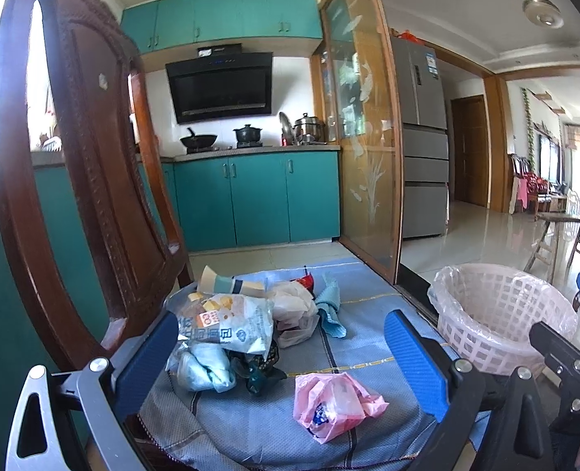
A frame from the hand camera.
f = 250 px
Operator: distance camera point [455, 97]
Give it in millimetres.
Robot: About 3559 millimetres.
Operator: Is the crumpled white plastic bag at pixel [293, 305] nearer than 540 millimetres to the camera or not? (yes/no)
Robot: Yes.
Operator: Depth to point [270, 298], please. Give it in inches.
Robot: 12.5 inches.
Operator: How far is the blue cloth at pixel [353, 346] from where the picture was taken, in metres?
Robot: I'd say 0.307 metres.
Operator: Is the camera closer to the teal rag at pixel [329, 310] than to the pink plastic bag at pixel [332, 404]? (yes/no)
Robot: No.
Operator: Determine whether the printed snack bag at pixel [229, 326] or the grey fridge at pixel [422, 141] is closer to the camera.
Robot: The printed snack bag is nearer.
